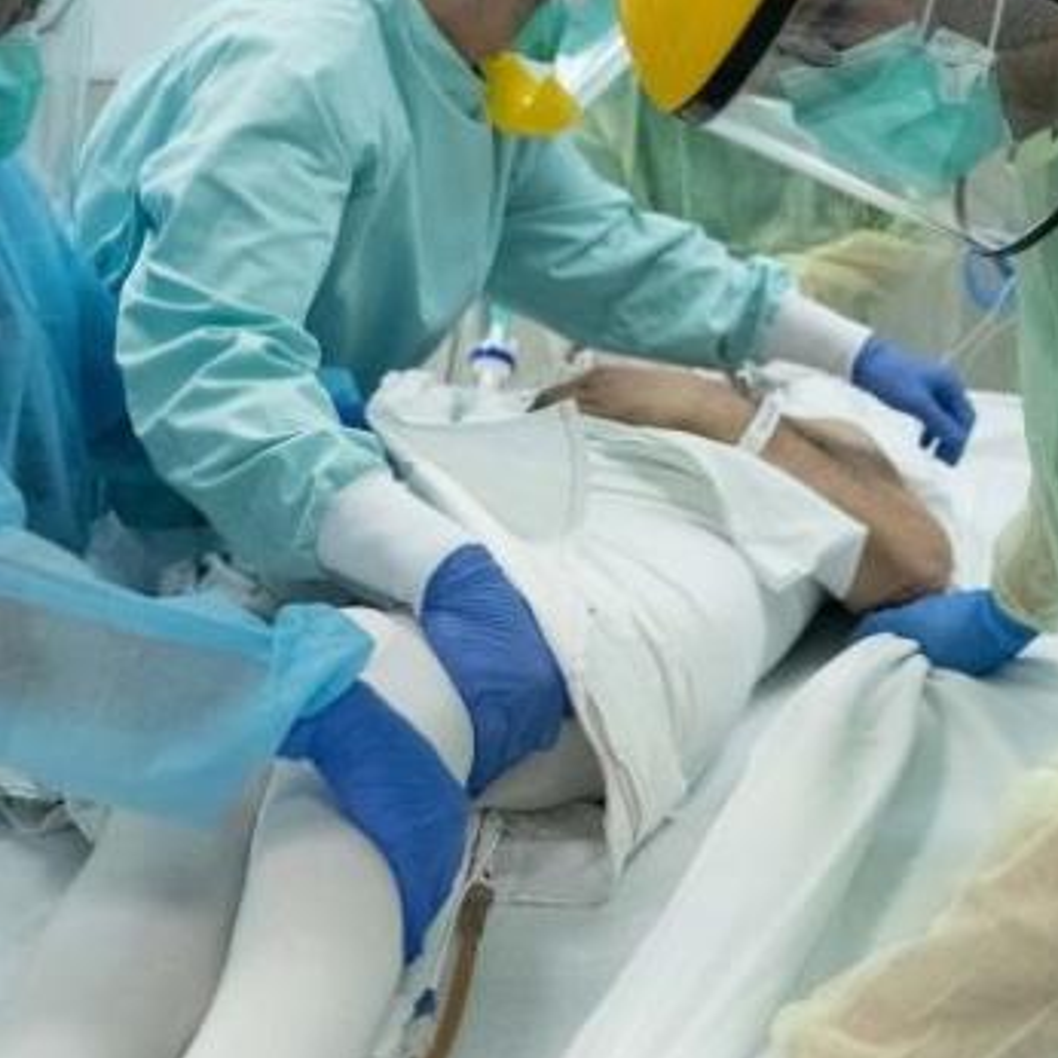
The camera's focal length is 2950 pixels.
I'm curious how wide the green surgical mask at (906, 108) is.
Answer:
0.15 m
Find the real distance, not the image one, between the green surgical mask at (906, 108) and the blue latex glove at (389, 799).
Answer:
0.63 m
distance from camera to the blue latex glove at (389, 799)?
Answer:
2.19 m
